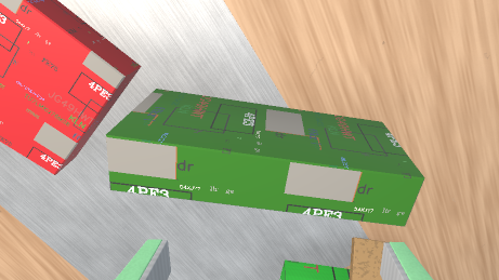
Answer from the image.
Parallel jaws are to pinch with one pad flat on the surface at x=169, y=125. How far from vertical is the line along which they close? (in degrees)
90

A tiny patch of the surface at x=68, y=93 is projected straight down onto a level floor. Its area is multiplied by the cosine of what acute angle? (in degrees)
0

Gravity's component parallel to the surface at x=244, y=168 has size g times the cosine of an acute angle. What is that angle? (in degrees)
90

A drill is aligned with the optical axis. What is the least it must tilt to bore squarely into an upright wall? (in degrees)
65

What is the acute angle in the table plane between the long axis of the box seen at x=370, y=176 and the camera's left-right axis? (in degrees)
7

